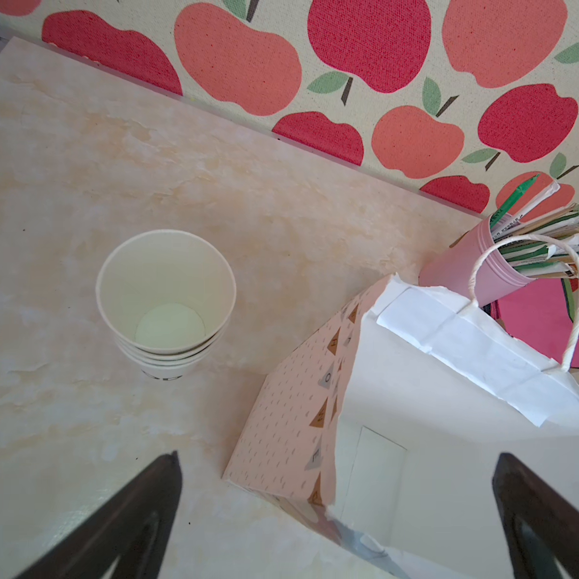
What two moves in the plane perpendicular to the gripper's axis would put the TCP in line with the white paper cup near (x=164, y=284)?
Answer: 15.4 cm to the left and 4.4 cm down
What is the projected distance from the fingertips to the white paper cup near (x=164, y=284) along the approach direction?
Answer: 19.7 cm
